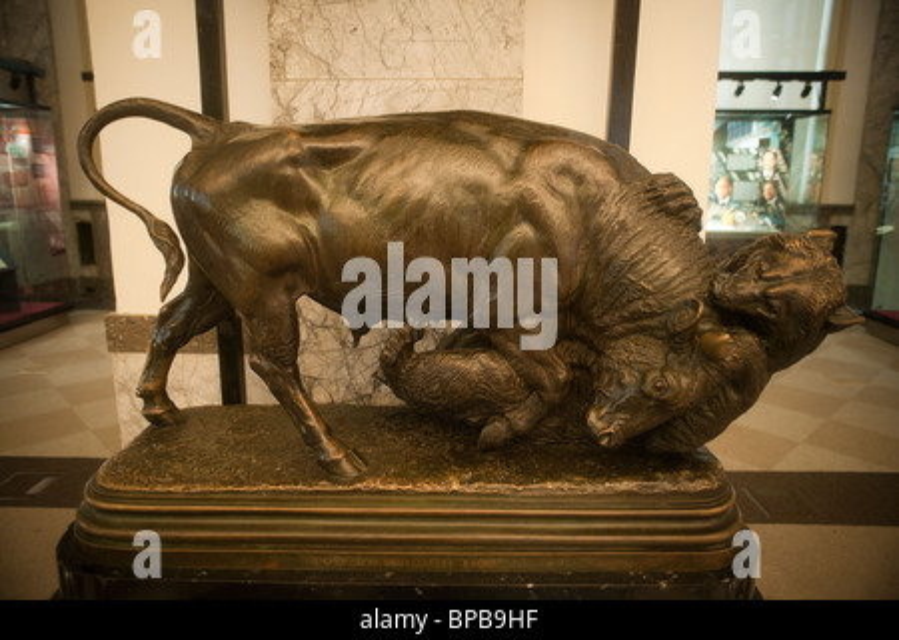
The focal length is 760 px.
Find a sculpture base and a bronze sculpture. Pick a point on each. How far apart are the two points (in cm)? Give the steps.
Sculpture base: pixel (400, 515), depth ≈ 161.3 cm
Bronze sculpture: pixel (494, 213), depth ≈ 161.2 cm
Gap across the image ≈ 67.3 cm
Depth gap = 161.3 − 161.2 = 0.1 cm
Distance = √(gap across the image² + depth gap²) = √(67.3² + 0.1²) = 67.3 cm
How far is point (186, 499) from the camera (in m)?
1.638
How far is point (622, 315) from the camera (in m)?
1.625
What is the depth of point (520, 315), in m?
1.652
